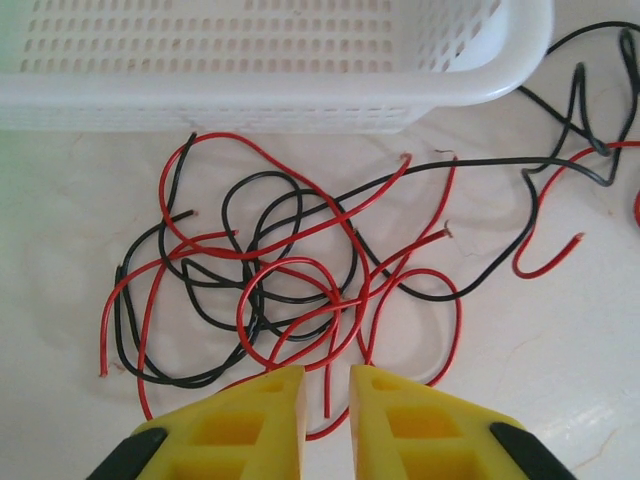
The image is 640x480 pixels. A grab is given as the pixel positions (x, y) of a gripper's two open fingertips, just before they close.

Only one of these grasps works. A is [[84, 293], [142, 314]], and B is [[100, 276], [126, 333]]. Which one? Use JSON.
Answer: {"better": "A", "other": "slips"}

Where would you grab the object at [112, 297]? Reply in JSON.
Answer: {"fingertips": [[93, 298], [132, 313]]}

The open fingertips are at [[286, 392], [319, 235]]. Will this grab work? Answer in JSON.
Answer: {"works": false, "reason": "slips"}

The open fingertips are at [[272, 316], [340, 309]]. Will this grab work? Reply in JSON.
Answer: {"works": false, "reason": "slips"}

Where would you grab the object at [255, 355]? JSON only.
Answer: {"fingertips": [[227, 298], [382, 325]]}

